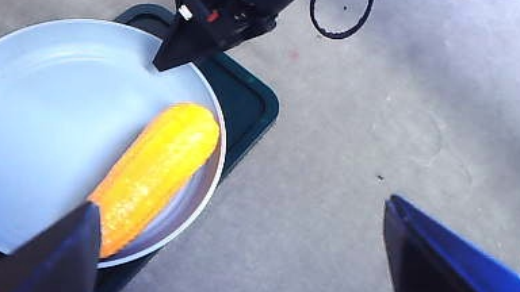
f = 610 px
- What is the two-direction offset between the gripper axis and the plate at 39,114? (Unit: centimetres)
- left: 15.8 centimetres, down: 12.7 centimetres
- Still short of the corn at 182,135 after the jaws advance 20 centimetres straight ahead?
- yes
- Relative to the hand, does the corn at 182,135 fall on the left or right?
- left
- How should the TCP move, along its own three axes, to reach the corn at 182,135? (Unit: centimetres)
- left: 4.6 centimetres, down: 12.7 centimetres, forward: 28.7 centimetres
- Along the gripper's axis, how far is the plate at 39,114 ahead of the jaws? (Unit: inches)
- 12.8 inches
